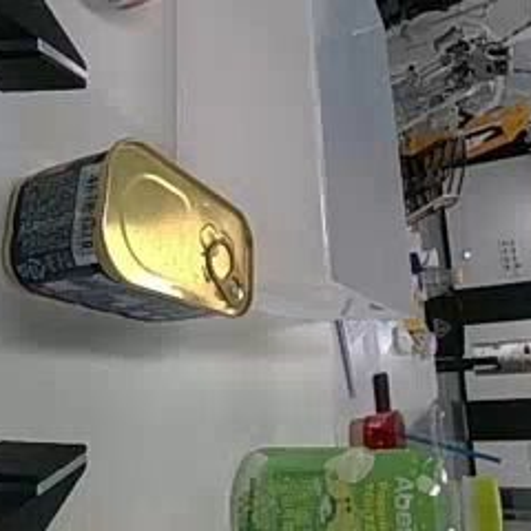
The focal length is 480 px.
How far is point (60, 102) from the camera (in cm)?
20.5
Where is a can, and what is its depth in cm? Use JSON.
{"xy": [127, 244], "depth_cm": 16.4}
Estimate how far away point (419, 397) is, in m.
1.472
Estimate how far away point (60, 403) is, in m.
0.185
